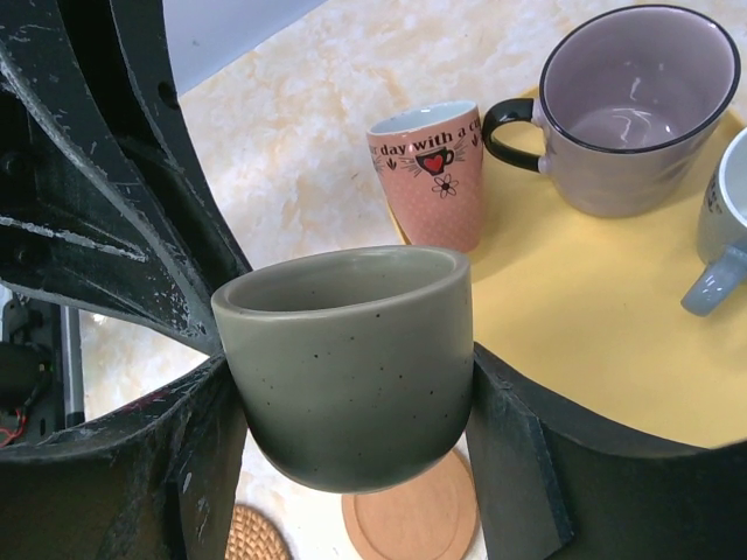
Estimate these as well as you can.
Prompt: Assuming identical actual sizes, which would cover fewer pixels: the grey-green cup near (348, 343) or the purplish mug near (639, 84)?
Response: the purplish mug

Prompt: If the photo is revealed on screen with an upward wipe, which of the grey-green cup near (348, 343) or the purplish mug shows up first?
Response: the grey-green cup

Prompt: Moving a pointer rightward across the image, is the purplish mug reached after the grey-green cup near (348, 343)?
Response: yes

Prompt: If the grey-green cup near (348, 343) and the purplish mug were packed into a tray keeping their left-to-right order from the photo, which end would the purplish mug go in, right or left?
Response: right

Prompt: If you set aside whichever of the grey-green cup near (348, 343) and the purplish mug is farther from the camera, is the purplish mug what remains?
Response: no

